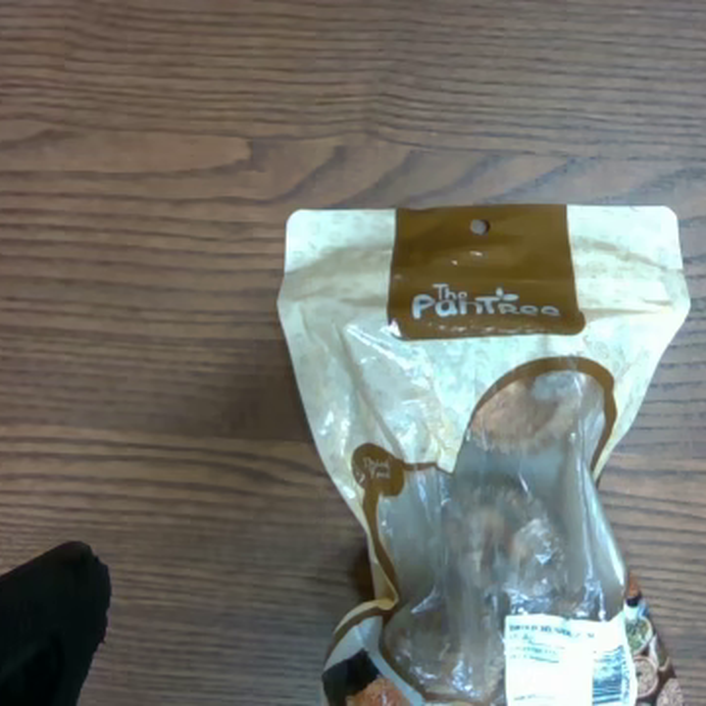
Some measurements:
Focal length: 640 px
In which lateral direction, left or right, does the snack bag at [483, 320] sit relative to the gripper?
right
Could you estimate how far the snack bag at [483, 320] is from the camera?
22.8cm
